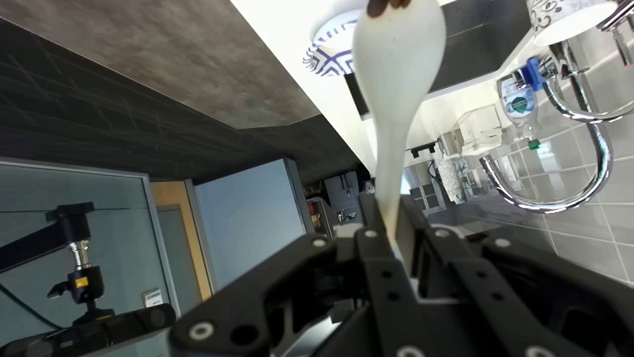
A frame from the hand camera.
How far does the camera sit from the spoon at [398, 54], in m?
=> 0.15 m
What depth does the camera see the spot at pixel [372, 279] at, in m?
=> 0.09 m
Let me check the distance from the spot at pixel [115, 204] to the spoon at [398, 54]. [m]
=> 4.71 m
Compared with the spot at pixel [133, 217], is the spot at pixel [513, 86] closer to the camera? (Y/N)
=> Y
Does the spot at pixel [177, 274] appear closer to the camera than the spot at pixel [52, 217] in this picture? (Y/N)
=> N
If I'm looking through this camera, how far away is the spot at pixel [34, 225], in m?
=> 3.25 m
